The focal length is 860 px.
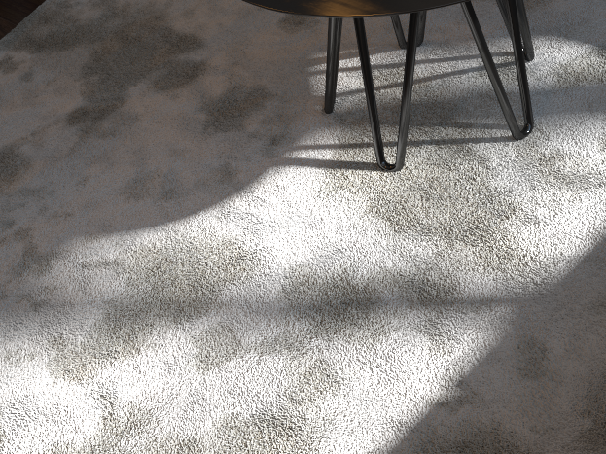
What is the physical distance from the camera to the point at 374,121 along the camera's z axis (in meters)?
1.87

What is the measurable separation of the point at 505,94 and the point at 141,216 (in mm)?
837

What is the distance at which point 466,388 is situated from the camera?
1432mm

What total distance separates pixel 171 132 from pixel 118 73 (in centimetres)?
39

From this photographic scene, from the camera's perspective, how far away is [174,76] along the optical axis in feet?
7.89

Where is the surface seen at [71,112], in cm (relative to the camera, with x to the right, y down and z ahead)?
(-62, -30, 238)

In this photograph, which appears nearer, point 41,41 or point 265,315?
point 265,315

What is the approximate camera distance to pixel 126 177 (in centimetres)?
210

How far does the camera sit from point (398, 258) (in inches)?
67.1

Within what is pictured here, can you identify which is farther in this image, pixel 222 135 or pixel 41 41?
pixel 41 41

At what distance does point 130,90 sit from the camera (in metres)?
2.39

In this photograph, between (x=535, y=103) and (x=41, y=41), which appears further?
(x=41, y=41)

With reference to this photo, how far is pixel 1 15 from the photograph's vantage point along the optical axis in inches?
116

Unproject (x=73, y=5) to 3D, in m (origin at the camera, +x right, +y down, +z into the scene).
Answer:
(-0.72, -0.69, 2.86)

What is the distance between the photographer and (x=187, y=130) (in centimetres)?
219

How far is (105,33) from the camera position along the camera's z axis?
2.68 meters

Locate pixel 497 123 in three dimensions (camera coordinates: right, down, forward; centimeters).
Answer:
(43, -23, 195)

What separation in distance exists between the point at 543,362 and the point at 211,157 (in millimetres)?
982

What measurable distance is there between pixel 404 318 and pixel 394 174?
0.42m

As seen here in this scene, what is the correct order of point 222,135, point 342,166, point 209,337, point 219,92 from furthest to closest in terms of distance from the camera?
point 219,92 > point 222,135 > point 342,166 > point 209,337

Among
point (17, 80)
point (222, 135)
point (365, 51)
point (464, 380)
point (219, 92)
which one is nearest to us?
point (464, 380)

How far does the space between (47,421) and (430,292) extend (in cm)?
76

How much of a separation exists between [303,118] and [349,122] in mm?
122
